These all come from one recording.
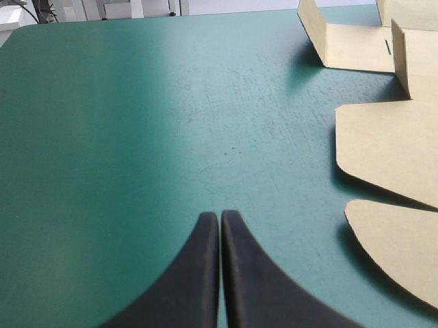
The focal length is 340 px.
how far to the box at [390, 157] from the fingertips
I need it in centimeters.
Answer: 33.7
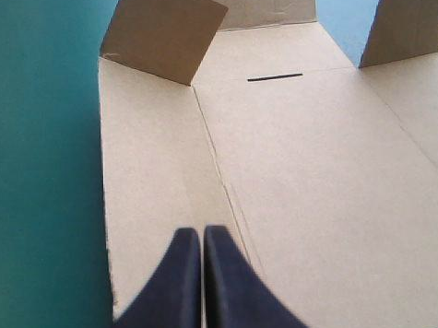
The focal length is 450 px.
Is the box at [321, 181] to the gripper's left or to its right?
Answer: right
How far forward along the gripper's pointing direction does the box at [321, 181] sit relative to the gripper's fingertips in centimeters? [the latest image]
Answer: 23.7
